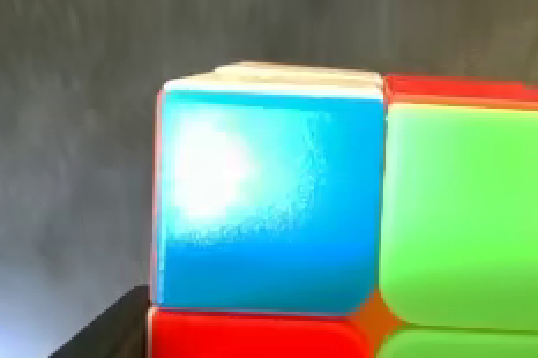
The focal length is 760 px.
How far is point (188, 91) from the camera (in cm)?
8.0
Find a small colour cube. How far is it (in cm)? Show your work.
Position in the image: (269, 132)
Edges: (155, 183), (377, 194)
Apparent span = √((377 − 155)² + (194 − 183)²) = 222 px
True span ≈ 2.3 cm
Distance from the camera = focal length × true span / apparent span = 760 × 2.3 / 222 = 7.9 cm
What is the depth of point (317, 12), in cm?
26.3
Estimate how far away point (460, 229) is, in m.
0.08
